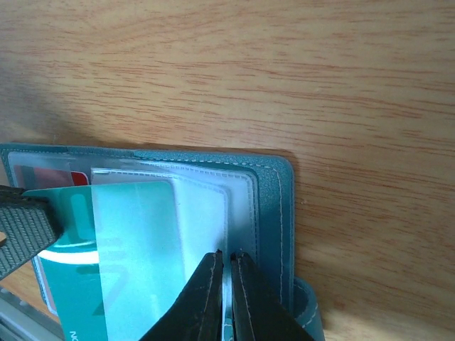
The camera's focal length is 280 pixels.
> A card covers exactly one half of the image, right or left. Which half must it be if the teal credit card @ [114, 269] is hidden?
Left
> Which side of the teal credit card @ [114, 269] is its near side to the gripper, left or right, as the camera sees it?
Right
